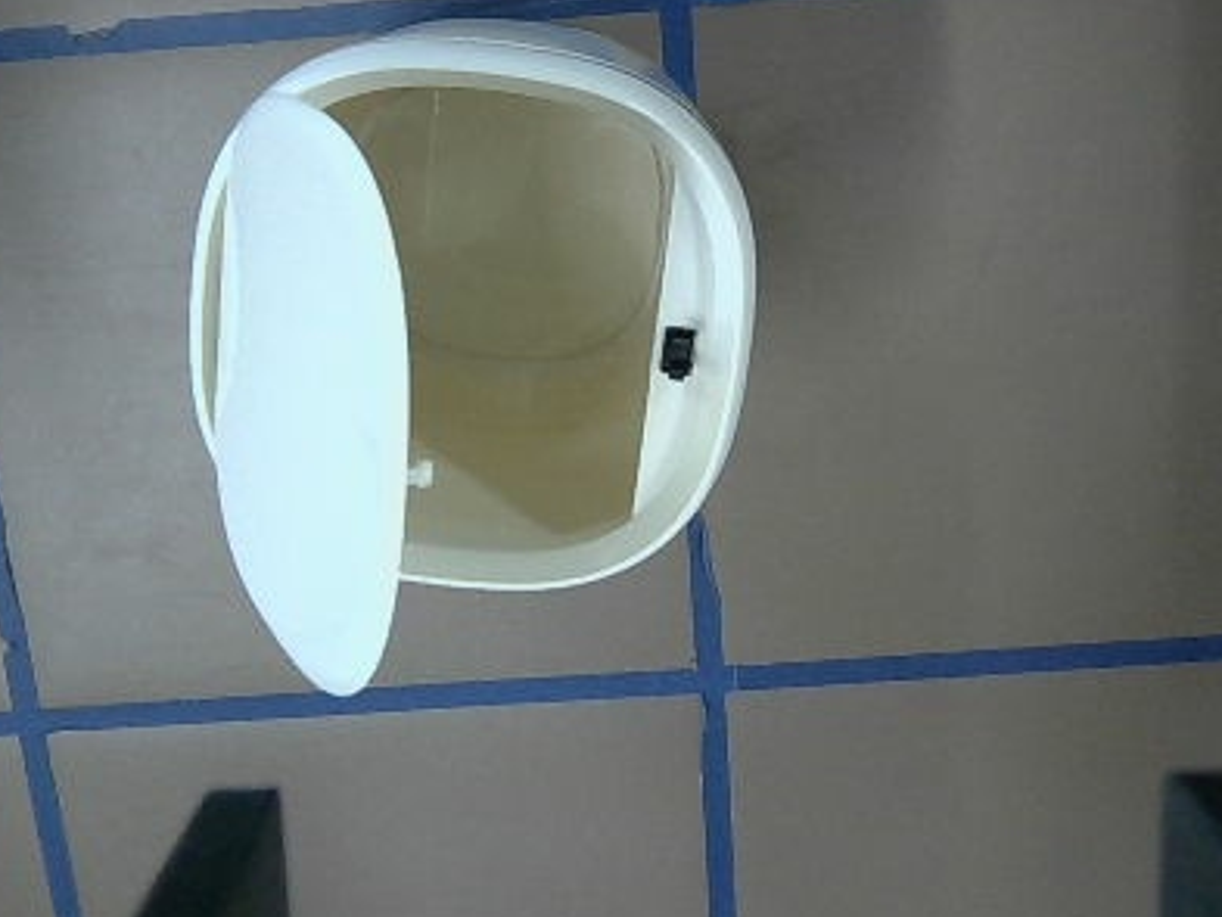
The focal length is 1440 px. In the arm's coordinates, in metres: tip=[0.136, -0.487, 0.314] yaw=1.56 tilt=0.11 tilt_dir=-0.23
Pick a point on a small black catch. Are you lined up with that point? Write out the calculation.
Small black catch: pixel (676, 359)
Where the gripper would land: (678, 381)
Offset right in the image ≈ -0.001 m
Offset up in the image ≈ 0.006 m
Image right, in the arm's axes = (cos(yaw), sin(yaw)) = (cos(1.56), sin(1.56)) = (0.011, 1.000)
Image up, in the arm's axes = (-sin(yaw), cos(yaw)) = (-1.000, 0.011)
Move = offset right * image right + offset up * image up = -0.001 * (0.011, 1.000) + 0.006 * (-1.000, 0.011) = (-0.006, -0.001) m
Target = tip + move = (0.136, -0.487) + (-0.006, -0.001) = (0.130, -0.488) m
Length of the move = sqrt((-0.006)^2 + (-0.001)^2) = 0.006 m
Lined up (within 0.02 m)? 0.006 < 0.02, so yes
